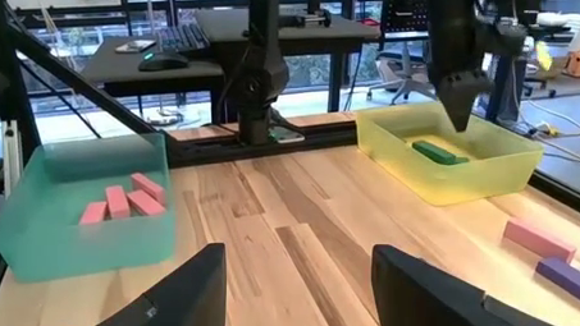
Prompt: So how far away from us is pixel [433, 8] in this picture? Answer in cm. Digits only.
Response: 53.0

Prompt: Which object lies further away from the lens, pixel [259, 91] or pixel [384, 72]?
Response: pixel [384, 72]

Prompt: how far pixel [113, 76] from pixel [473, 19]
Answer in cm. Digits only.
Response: 81.6

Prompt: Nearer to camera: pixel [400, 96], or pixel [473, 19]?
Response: pixel [473, 19]

